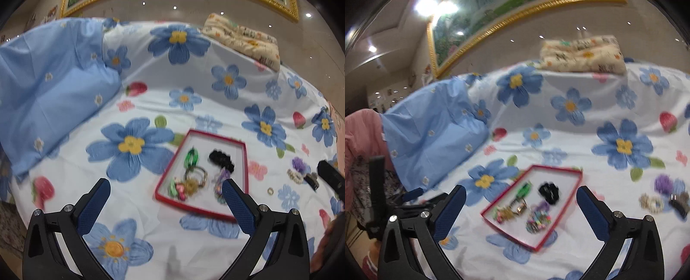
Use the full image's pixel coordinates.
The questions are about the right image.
> between the red-rimmed tray at 579,180 and the light-blue pillow at 431,133 which is further from camera
Use a full sentence.
Out of the red-rimmed tray at 579,180 and the light-blue pillow at 431,133, the one further from the camera is the light-blue pillow.
> Width of the black scrunchie at 549,191 please. Round it. Use a full sentence.
Measured across, the black scrunchie at 549,191 comes to 5 cm.
> Depth-wise, which is further back, the black scrunchie at 549,191 or the folded patterned quilt at 582,55? Use a full sentence.
Checking the black scrunchie at 549,191 against the folded patterned quilt at 582,55, the farther from the camera turns out to be the folded patterned quilt.
